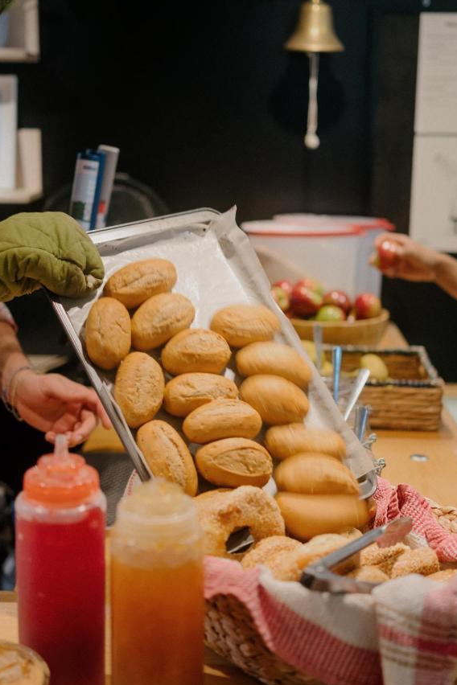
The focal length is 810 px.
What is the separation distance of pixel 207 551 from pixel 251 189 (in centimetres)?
308

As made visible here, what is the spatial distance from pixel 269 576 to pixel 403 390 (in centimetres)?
118

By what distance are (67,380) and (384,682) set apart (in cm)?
99

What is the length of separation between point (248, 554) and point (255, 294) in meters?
0.44

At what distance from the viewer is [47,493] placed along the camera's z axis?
0.72 m

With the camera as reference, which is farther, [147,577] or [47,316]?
[47,316]

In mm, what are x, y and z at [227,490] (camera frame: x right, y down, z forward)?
(-1, 179, 979)

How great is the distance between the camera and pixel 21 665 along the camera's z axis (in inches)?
27.1

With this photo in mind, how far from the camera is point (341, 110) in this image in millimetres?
3726

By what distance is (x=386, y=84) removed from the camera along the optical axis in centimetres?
367

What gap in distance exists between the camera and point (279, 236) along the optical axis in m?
2.86

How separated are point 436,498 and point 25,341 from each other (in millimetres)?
2710

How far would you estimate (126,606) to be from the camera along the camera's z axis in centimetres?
71

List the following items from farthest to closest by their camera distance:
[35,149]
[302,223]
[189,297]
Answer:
[35,149]
[302,223]
[189,297]

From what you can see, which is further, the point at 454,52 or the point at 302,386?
the point at 454,52

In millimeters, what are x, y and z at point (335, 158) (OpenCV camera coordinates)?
(494, -852, 3767)

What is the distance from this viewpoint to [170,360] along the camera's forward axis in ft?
3.50

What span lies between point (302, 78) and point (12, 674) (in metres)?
3.42

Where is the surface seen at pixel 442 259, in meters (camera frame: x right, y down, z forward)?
(0.66, -0.26, 2.51)

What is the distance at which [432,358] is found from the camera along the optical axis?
153 inches

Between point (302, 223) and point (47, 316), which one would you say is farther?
point (47, 316)

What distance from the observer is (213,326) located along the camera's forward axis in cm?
113

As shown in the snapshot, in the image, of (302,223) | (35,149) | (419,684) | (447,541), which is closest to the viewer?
(419,684)
